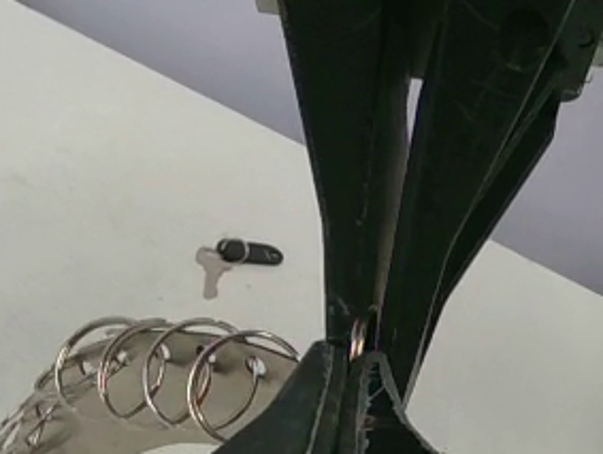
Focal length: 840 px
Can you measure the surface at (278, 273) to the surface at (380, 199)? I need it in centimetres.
44 cm.
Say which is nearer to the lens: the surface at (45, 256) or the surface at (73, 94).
The surface at (45, 256).
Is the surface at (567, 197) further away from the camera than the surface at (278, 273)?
Yes.
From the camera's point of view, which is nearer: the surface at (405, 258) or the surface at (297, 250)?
The surface at (405, 258).
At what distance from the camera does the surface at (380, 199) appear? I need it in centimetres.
15 cm.
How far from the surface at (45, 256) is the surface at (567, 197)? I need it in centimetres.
45 cm.
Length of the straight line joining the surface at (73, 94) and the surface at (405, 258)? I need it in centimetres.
60 cm.
